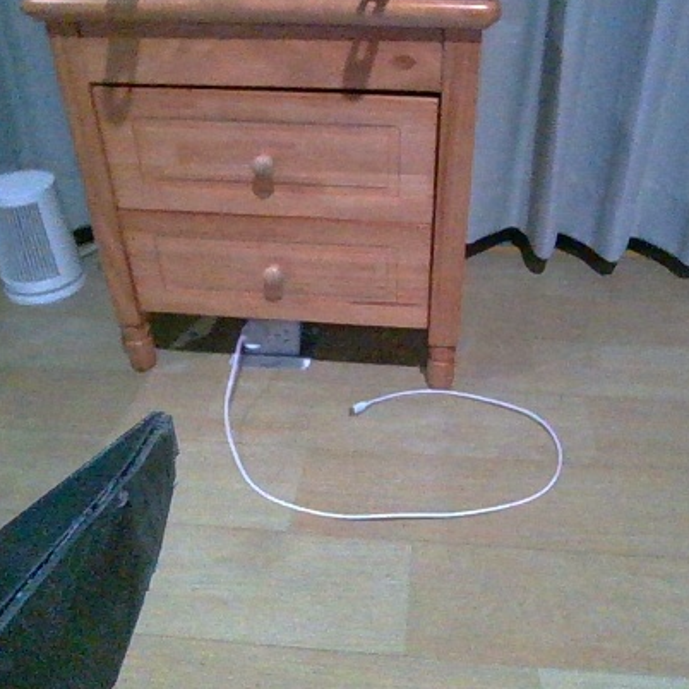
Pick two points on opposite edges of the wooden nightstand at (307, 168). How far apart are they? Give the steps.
Physical size ≈ 44.5 cm
Edges: (80, 163), (471, 173)
Size in pixels = √((471 − 80)² + (173 − 163)²) = 391 px
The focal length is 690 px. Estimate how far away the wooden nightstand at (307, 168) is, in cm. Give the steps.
Depth = focal length × physical size / size in pixels = 690 × 44.5 / 391 = 78.5 cm
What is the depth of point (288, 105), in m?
0.72
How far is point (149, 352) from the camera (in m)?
0.96
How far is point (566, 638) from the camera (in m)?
0.64
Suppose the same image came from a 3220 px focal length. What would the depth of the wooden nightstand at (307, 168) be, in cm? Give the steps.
Depth = focal length × physical size / size in pixels = 3220 × 44.5 / 391 = 366.5 cm
